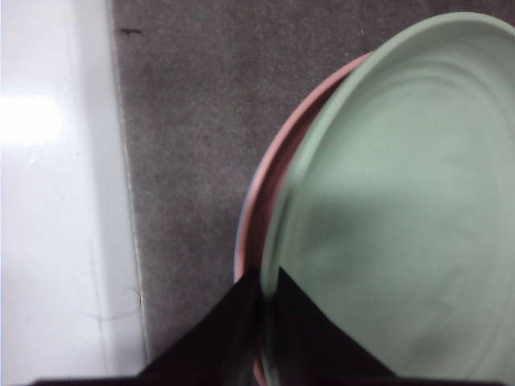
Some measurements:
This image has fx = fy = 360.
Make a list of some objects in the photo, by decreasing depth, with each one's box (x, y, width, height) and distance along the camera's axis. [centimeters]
- white tray: [0, 0, 145, 384]; 16.5 cm
- pink plate: [234, 54, 135, 227]; 13.9 cm

